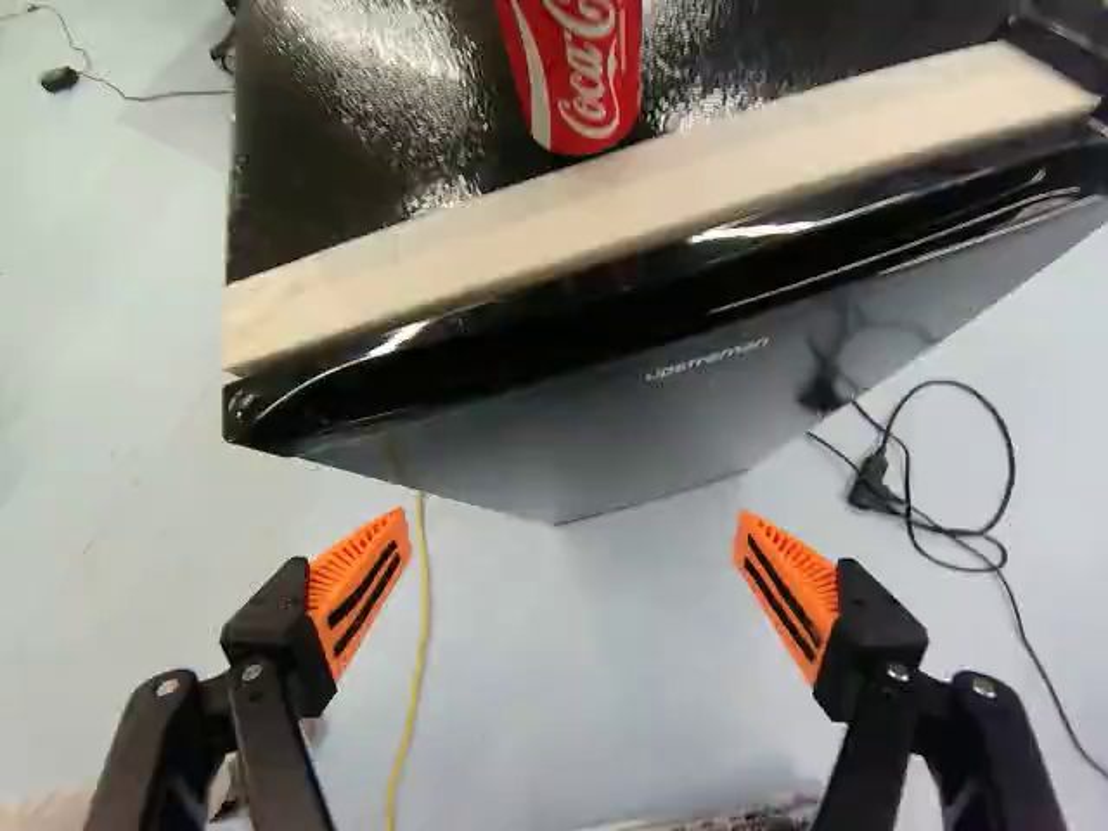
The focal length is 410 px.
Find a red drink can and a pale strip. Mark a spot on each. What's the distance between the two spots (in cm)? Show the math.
Red drink can: at (584, 66), depth ≈ 16.3 cm
Pale strip: at (660, 199), depth ≈ 18.7 cm
Gap across the image ≈ 5.4 cm
Depth gap = 18.7 - 16.3 = 2.4 cm
Straight-line distance = sqrt(gap across the image^2 + depth gap^2) = sqrt(5.4^2 + 2.4^2) = 5.9 cm
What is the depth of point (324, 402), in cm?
19.5
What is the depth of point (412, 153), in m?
0.217
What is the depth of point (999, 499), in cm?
84.9
